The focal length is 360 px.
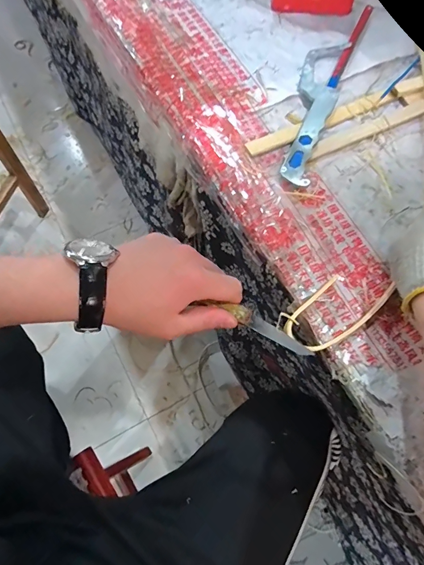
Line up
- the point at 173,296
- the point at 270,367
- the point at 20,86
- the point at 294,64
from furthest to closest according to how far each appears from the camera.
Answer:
the point at 20,86, the point at 270,367, the point at 294,64, the point at 173,296

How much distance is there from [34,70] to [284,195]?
1.582 metres

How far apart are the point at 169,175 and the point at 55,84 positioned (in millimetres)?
1297

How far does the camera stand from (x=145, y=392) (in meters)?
1.007

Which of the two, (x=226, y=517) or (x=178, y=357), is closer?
(x=226, y=517)

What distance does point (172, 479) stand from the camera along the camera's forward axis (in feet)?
1.621

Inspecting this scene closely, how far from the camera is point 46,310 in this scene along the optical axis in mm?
272

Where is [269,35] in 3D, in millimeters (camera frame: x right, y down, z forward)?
(78, -333, 491)

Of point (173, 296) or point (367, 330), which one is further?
point (367, 330)

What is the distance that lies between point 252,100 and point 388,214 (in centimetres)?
21.0

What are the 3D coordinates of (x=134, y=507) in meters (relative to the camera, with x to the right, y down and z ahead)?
(-0.102, 0.296, 0.470)

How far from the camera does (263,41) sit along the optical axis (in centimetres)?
48.4

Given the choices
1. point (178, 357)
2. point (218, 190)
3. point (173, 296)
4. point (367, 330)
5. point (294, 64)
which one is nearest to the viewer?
point (173, 296)

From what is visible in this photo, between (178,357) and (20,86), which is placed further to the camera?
(20,86)

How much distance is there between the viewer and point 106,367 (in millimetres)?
1021

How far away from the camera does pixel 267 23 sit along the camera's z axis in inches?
19.67

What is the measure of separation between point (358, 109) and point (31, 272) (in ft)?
1.365

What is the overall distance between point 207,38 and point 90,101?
658 millimetres

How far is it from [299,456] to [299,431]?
32 millimetres

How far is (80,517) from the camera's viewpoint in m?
0.429

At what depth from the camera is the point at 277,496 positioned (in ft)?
1.446

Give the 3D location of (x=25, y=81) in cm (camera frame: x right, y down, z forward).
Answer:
(-75.9, -81.6, 146.9)

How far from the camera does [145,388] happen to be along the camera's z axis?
3.315 feet
